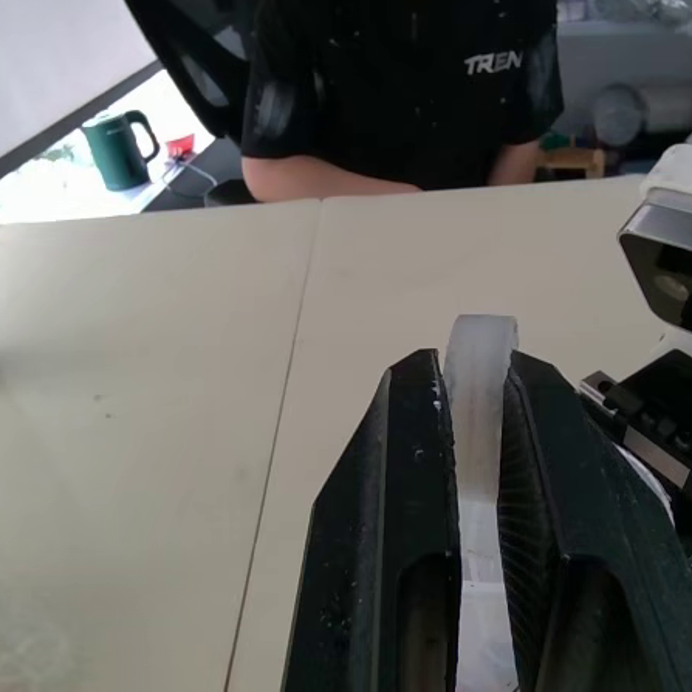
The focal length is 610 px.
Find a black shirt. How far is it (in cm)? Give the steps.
Location: (403, 65)
Opposite edges: (253, 68), (556, 68)
Size in the image = 556 − 253 = 303 px
Real size ≈ 41.8 cm
Depth = focal length × real size ÷ size in the image = 610 × 41.8 ÷ 303 = 84.2 cm
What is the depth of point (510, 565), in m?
0.077
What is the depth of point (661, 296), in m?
0.158
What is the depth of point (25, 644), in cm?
27.8
